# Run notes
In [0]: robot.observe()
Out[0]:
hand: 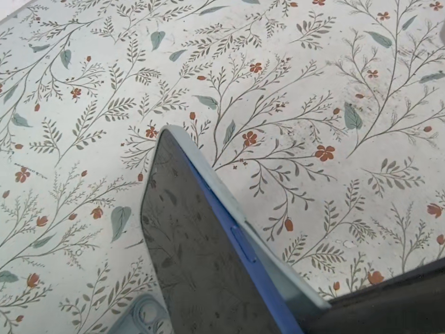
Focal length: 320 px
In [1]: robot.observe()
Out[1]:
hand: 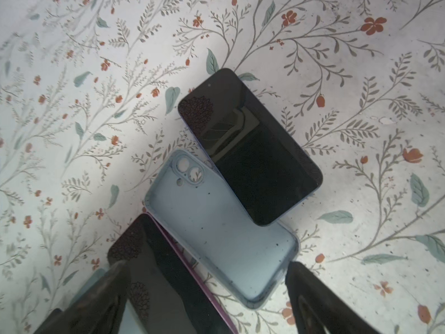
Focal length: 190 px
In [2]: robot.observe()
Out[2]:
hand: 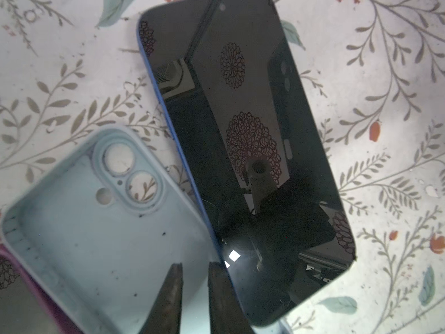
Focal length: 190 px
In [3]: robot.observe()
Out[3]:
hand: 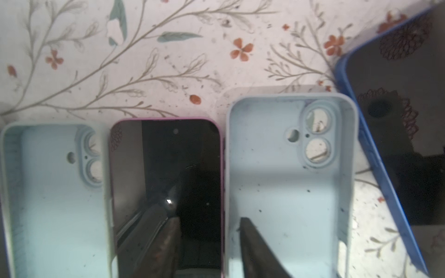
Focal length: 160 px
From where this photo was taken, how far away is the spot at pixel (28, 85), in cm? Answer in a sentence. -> The camera is 11.0 cm from the spot at pixel (28, 85).
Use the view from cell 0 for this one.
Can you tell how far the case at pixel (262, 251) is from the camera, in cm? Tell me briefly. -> Roughly 11.7 cm from the viewpoint.
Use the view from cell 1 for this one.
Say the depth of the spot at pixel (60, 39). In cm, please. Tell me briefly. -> Around 28.6 cm.
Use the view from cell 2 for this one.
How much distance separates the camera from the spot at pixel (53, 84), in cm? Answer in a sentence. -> I'd estimate 8.4 cm.
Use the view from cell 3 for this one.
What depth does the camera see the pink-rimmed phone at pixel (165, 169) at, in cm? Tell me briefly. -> Roughly 9.9 cm from the viewpoint.
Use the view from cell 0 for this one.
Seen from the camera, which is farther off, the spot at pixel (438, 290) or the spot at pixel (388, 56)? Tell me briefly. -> Probably the spot at pixel (388, 56).
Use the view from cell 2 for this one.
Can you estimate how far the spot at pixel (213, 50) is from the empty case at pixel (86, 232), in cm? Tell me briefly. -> approx 10.9 cm
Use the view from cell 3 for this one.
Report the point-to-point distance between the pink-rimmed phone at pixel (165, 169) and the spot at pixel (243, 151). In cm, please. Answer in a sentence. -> It's about 5.1 cm.
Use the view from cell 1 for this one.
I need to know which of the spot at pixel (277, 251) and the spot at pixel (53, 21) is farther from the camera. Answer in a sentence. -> The farther one is the spot at pixel (53, 21).
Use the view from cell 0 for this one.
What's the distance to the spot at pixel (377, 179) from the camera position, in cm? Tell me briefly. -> Around 29.7 cm.
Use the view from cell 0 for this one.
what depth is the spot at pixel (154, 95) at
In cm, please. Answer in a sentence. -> That's 37.1 cm.
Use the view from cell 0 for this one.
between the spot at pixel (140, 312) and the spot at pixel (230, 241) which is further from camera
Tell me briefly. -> Probably the spot at pixel (140, 312).
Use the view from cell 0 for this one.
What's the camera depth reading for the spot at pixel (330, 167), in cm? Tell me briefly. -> Around 30.8 cm.
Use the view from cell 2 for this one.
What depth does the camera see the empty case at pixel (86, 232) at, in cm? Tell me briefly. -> Estimated at 8.9 cm.
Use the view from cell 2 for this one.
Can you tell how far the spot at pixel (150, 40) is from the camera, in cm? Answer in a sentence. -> I'd say 9.3 cm.
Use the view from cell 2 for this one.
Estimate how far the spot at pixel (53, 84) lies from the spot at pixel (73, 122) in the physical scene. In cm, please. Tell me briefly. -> Roughly 2.0 cm.
